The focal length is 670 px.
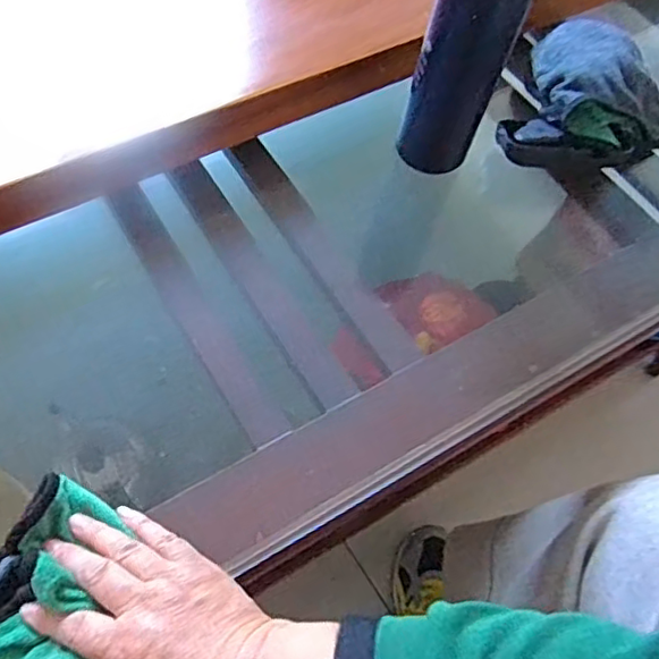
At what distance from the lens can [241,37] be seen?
0.625 metres

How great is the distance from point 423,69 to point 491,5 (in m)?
0.076

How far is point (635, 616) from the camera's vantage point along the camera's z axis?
19.49 inches

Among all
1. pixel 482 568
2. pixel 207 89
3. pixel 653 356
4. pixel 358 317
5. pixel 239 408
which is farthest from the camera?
pixel 653 356

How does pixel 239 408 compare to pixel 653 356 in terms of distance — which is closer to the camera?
pixel 239 408

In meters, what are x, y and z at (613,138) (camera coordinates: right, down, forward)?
(0.237, -0.163, 0.596)

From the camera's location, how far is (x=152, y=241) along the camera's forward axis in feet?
1.786

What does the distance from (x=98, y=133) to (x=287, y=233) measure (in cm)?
19.1

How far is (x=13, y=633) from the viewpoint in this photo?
0.376 meters

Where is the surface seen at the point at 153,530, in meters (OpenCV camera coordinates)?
(-0.110, 0.123, 0.406)

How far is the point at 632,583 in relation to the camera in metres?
0.497

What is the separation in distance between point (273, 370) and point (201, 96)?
272 millimetres

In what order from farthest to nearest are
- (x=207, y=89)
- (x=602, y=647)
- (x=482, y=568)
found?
(x=482, y=568)
(x=207, y=89)
(x=602, y=647)

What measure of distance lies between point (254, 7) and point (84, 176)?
23.9 cm

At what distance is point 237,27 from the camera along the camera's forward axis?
0.630m

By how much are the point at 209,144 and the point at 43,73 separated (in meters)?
0.162

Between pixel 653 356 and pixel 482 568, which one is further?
pixel 653 356

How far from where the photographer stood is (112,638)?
0.354 meters

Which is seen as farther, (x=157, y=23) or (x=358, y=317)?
(x=157, y=23)

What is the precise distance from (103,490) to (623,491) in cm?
46.4

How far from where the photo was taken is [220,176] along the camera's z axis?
0.585m

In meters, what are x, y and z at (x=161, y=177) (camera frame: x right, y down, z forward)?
(-0.150, -0.134, 0.574)

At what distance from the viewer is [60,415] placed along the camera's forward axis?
0.671 m
